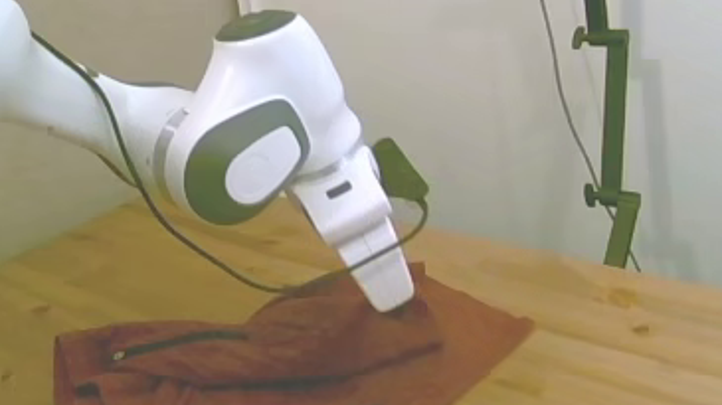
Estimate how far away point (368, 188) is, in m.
0.634
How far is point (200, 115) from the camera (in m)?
0.587
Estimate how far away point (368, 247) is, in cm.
62.7
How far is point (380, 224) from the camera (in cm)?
63.3
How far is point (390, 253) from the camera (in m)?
0.629
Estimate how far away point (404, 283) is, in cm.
63.9
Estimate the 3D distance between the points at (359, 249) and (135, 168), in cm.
19.6
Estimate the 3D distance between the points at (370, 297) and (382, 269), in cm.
2.7
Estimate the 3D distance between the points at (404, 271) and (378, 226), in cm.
4.4
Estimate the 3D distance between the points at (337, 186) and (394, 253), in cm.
7.2
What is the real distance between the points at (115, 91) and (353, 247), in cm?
23.5
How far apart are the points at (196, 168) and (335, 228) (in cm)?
12.8
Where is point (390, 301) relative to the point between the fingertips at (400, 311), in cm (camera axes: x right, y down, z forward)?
-2.6, -4.8, -13.8
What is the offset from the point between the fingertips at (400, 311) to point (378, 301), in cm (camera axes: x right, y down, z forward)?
-3.6, -4.8, -14.1
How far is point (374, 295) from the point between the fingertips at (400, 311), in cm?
15.8
